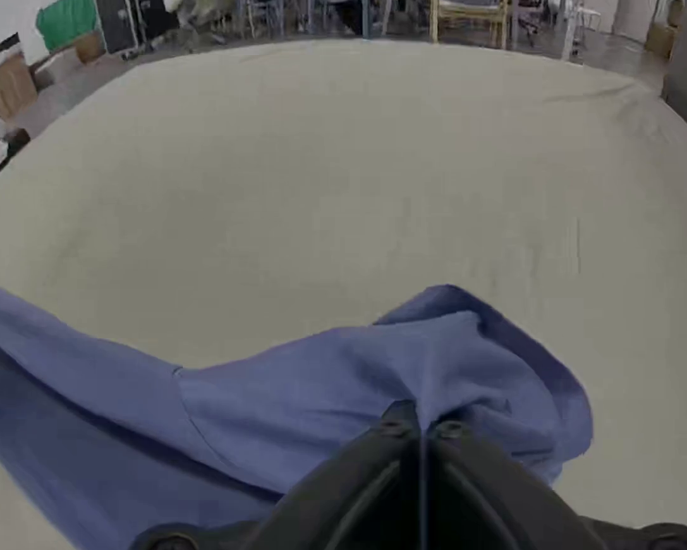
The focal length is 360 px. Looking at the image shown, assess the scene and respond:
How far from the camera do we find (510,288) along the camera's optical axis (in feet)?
1.054

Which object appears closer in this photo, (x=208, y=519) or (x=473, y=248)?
(x=208, y=519)

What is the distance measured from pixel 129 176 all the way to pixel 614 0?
20.768 ft

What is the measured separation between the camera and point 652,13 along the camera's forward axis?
3064mm

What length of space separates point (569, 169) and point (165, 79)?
1163 millimetres

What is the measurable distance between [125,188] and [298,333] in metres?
0.445

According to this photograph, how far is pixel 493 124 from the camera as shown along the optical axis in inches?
21.32

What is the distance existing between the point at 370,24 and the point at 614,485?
10.536 ft

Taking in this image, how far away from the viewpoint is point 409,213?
1.345 feet

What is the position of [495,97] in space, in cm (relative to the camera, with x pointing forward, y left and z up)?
(62.0, -29.3, 36.1)

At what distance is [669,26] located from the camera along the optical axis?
105.80 inches

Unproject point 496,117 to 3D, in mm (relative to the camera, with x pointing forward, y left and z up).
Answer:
(561, -264, 284)

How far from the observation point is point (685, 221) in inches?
13.50

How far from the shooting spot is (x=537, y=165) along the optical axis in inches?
17.74

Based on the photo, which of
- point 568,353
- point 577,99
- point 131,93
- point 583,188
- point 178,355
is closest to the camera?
point 568,353

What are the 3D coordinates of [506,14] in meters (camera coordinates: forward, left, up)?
(1.970, -1.091, 1.915)

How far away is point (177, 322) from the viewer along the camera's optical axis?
0.347 m

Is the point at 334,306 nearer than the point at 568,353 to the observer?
No

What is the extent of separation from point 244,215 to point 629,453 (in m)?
0.474

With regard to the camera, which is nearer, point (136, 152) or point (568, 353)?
point (568, 353)

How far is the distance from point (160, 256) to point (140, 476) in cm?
25.6

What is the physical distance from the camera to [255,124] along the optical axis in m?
0.624

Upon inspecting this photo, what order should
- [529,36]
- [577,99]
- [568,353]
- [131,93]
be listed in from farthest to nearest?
[529,36], [131,93], [577,99], [568,353]
